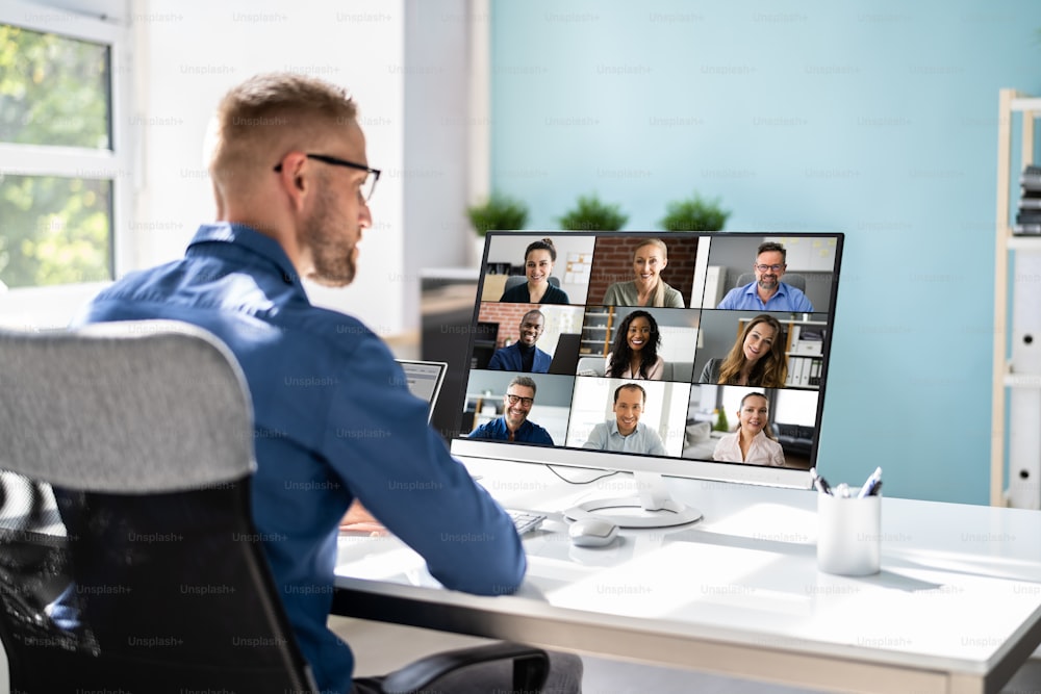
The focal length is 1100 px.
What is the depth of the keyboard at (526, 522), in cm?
186.9
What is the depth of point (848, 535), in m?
1.58
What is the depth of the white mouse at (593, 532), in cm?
172.2
